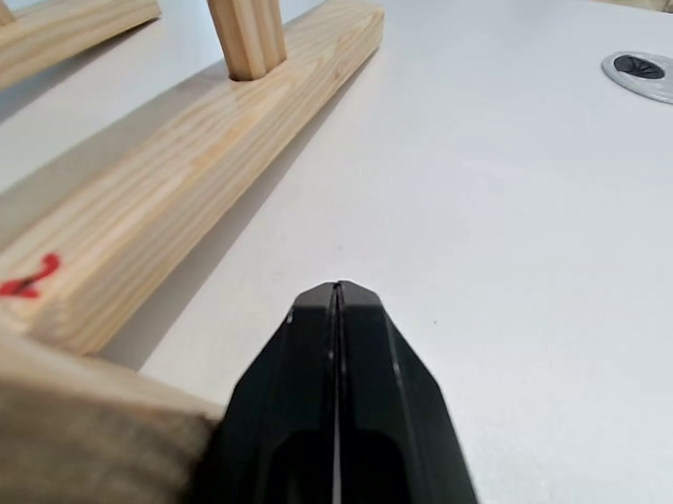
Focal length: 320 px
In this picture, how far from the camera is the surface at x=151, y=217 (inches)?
approximately 3.0in

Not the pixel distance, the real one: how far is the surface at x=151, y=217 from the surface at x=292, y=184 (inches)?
approximately 2.6in

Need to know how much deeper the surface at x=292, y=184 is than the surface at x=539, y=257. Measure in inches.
approximately 1.0in

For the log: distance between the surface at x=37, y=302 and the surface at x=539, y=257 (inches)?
approximately 5.3in

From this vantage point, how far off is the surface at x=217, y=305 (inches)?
approximately 4.0in

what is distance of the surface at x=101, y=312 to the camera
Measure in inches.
approximately 2.7in

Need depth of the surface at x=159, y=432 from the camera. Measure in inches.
approximately 2.0in

